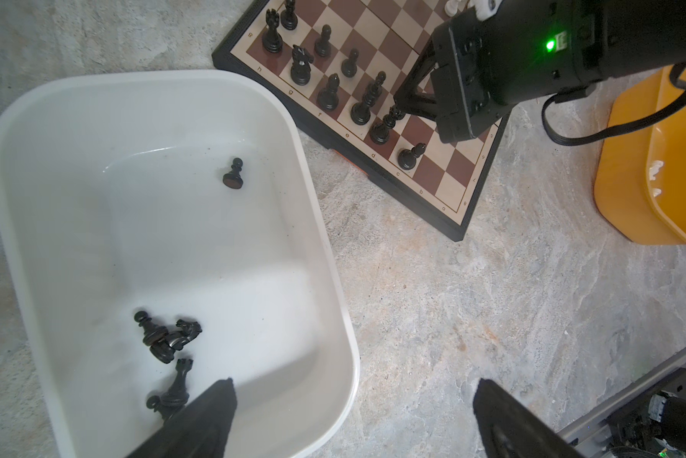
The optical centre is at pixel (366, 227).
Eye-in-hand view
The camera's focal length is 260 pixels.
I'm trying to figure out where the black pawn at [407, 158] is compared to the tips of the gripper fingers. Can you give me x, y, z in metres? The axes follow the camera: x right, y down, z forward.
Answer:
(0.054, -0.132, 0.165)
